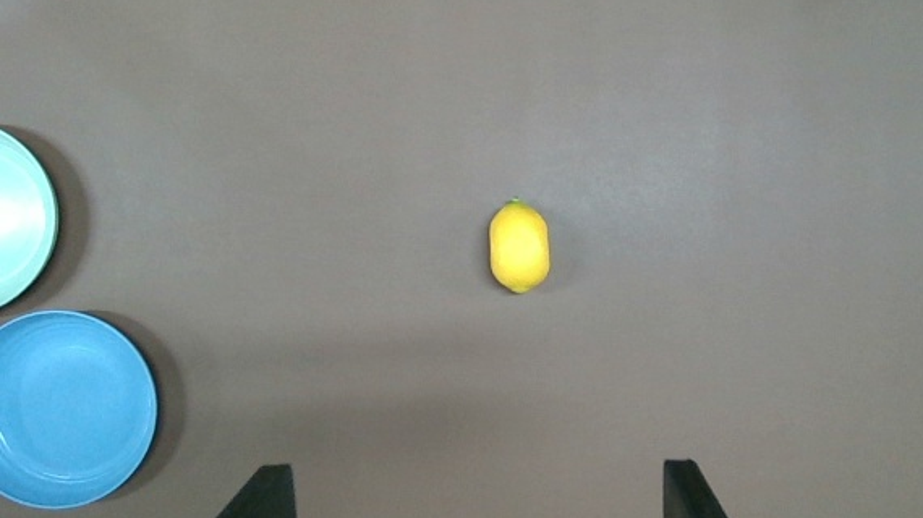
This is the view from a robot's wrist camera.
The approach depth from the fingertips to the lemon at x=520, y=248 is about forty-two centimetres.
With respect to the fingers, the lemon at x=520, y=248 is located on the right.
